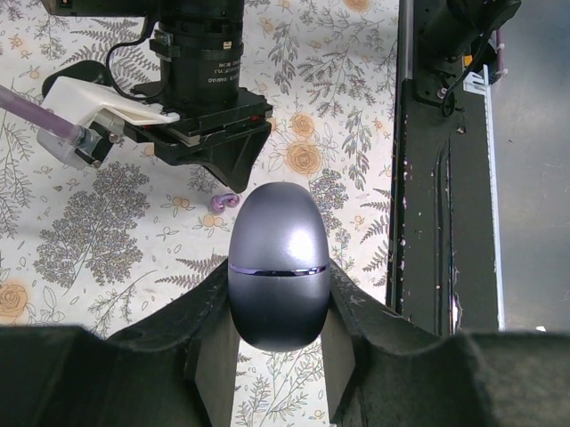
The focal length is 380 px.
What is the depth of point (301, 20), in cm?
48.9
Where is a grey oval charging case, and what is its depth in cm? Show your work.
Pixel: (276, 240)
Endpoints: (279, 182), (279, 351)
Size in the image = 351 - 182 = 169 px
Actual size ~ 4.6 cm
Depth = focal length * actual size / size in the image = 380 * 4.6 / 169 = 10.3 cm
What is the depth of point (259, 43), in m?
0.463
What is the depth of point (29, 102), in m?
0.186
